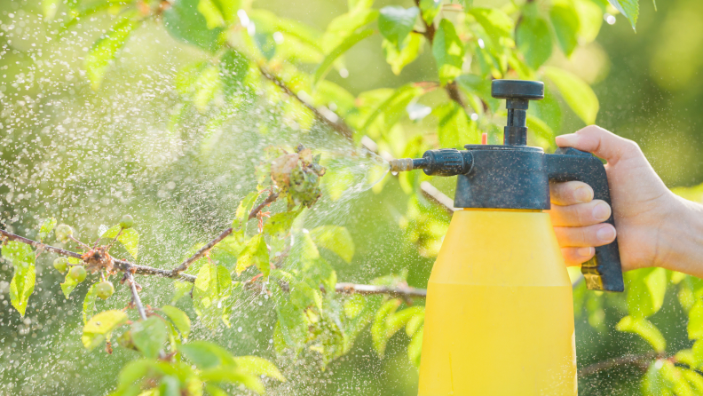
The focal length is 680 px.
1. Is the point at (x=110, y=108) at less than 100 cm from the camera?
yes
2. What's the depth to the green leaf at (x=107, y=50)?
55.5 cm
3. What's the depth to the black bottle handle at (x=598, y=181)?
52.6 cm
